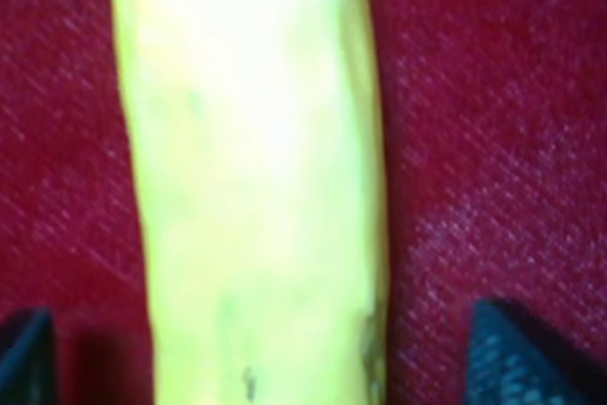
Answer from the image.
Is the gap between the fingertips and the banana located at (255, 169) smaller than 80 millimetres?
yes
